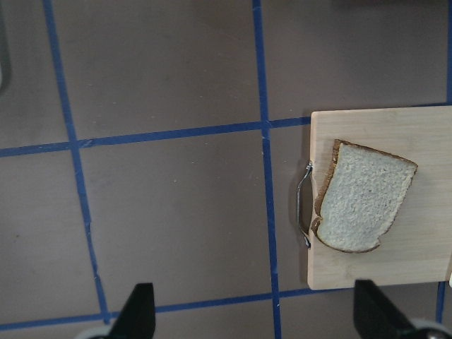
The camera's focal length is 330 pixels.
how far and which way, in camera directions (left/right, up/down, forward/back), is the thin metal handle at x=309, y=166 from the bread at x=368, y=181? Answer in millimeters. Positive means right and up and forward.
[-66, 19, 21]

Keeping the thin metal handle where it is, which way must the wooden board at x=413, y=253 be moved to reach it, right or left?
left

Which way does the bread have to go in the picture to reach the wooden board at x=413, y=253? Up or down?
down

